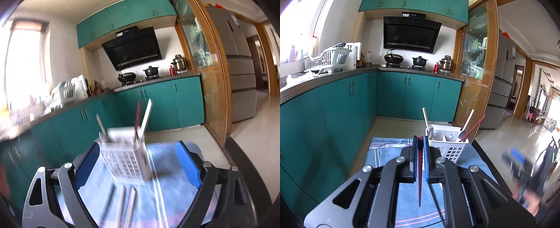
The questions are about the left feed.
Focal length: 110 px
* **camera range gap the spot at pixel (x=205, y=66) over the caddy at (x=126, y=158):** 76 centimetres
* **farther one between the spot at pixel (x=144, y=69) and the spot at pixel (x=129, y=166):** the spot at pixel (x=144, y=69)
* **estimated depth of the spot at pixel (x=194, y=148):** 39 centimetres
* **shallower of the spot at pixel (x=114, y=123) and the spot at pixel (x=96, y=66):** the spot at pixel (x=114, y=123)
